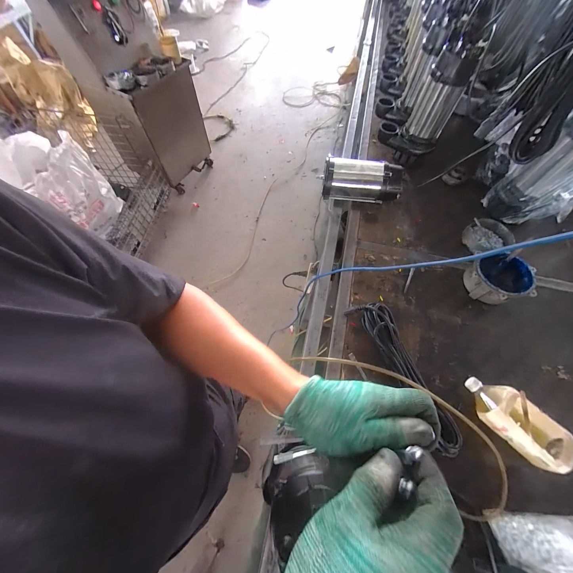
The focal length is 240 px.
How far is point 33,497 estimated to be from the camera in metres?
0.139

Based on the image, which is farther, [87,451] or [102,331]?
[102,331]

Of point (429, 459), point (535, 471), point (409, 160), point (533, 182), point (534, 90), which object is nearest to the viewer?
point (429, 459)

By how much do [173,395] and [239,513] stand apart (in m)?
1.256

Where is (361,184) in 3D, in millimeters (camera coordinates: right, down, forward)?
(256, -348, 830)

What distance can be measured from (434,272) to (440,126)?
534 millimetres

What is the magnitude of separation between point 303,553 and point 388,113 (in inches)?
52.35

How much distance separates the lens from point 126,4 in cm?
136.1

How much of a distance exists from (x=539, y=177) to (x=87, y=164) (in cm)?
172.0

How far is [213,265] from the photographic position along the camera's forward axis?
1.771m

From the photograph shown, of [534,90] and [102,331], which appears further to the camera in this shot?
[534,90]

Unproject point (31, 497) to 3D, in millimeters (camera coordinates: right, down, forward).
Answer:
(-145, 120, 138)

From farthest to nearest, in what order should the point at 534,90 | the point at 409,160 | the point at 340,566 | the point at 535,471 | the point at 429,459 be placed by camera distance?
the point at 409,160 → the point at 534,90 → the point at 535,471 → the point at 429,459 → the point at 340,566

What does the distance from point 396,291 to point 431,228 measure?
1.004 feet

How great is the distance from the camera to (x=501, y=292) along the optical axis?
0.655 meters

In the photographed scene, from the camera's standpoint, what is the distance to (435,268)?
2.483 feet

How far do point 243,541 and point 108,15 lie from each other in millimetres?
2720

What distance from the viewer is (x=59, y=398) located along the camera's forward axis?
16.0 centimetres

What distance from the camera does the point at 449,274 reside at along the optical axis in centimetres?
75.8

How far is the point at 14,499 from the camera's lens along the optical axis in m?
0.132

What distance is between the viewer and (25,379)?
0.488ft

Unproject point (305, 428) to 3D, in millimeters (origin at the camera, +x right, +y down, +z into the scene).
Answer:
(18, 134, 230)
